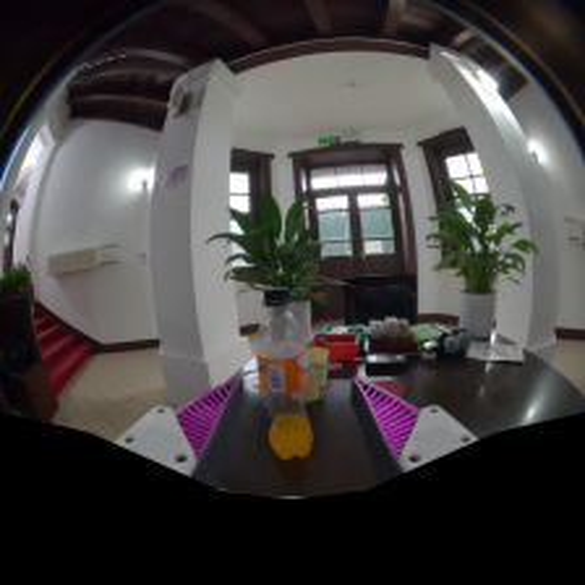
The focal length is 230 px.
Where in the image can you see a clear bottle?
(285, 361)

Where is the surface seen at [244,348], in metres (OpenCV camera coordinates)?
(-0.401, 0.462, 1.771)

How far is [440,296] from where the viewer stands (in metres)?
3.188

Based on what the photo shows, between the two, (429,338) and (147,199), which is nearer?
(429,338)

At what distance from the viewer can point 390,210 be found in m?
3.526

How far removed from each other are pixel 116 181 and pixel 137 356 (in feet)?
8.520

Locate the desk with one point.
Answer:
(497, 398)

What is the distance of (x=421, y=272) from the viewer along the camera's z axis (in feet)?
10.558

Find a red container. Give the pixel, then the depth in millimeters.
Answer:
(340, 346), 614 millimeters

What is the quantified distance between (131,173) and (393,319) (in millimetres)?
3820

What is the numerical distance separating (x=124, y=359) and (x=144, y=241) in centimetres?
173.8

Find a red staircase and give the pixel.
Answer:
(58,343)

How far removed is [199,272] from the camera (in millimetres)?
1335

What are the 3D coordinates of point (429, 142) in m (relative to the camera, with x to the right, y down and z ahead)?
(2.265, -2.486, 2.642)

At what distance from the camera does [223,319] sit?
1565 mm

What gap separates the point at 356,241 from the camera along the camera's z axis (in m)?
3.782

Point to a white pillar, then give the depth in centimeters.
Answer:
(194,231), 128.5 centimeters

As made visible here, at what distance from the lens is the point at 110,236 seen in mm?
2371

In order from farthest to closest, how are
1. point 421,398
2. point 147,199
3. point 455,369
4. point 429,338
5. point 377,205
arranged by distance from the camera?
point 377,205
point 147,199
point 429,338
point 455,369
point 421,398

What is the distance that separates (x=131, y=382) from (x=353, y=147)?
457.1 centimetres

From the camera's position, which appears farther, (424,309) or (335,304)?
(335,304)

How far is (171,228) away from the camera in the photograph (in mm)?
1297
